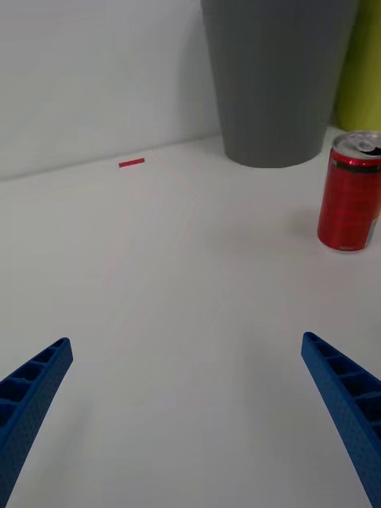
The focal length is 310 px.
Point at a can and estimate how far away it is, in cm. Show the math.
Pixel: (349, 195)
Edges: (343, 251), (363, 131)
Size in pixels = sqrt((363 - 343)**2 + (251 - 131)**2) = 122 px
True size ~ 11.0 cm
Depth = focal length * true size / size in pixels = 310 * 11.0 / 122 = 28.0 cm
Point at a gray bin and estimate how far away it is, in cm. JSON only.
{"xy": [275, 79], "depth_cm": 37.4}
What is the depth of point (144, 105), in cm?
52.7
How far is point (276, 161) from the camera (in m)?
0.450
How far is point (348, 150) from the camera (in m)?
0.258
